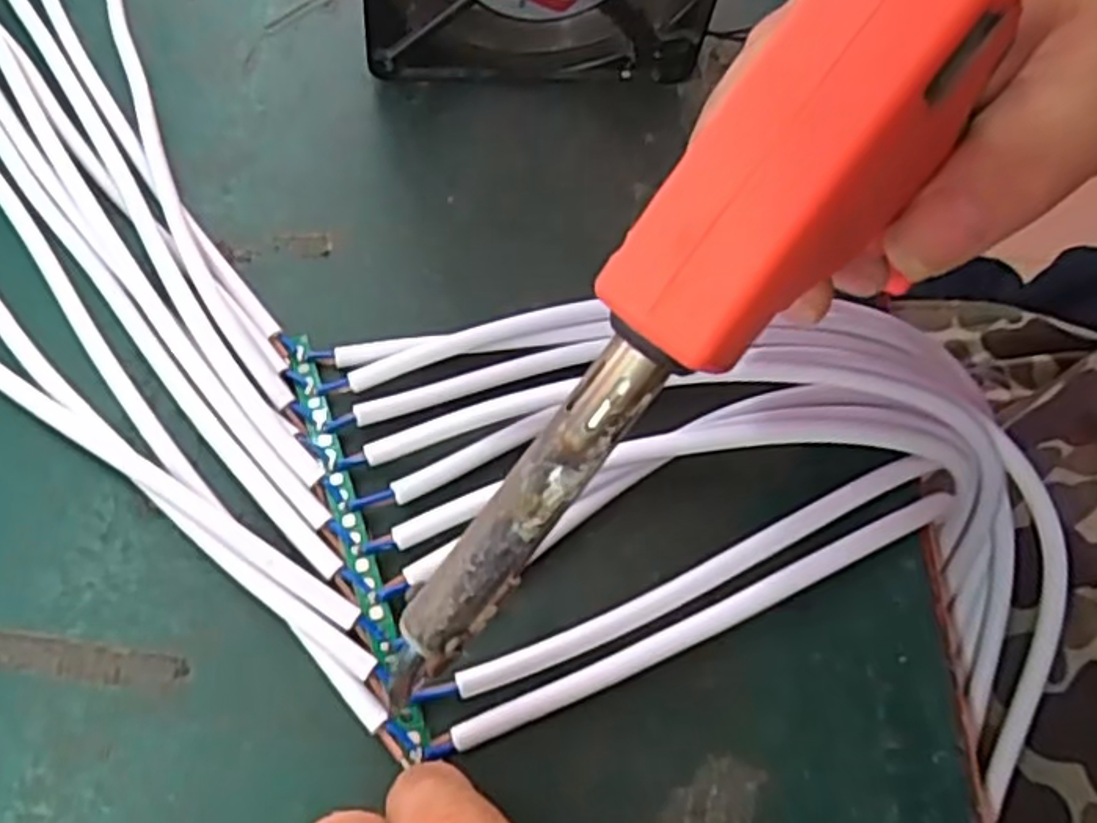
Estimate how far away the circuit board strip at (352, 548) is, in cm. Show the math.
Edges: (301, 336), (409, 760)
Physical size ≈ 12.0 cm
Size in the image = √((409 − 301)² + (760 − 336)²) = 438 px
Focal length ≈ 940 px
Distance from the camera = focal length × physical size / size in the image = 940 × 12.0 / 438 = 25.8 cm
